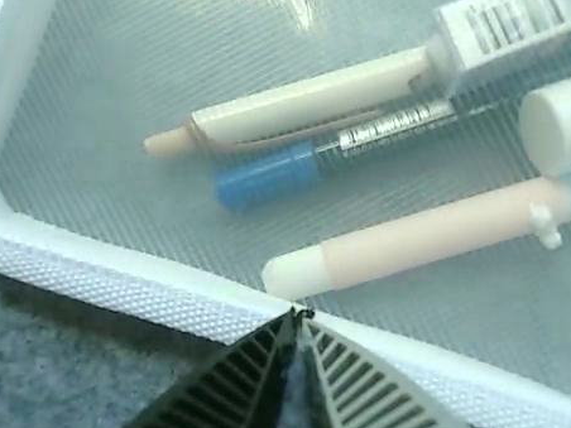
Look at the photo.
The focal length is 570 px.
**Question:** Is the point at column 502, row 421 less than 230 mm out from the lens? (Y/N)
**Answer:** Y

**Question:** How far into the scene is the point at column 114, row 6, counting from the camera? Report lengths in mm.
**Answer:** 158 mm

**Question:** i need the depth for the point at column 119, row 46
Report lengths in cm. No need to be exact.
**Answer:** 16 cm

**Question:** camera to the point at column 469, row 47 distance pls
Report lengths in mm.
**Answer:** 147 mm

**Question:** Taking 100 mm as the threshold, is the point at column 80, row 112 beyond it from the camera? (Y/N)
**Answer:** Y

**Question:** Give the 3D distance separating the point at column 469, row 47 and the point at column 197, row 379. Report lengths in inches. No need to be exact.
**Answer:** 4 in

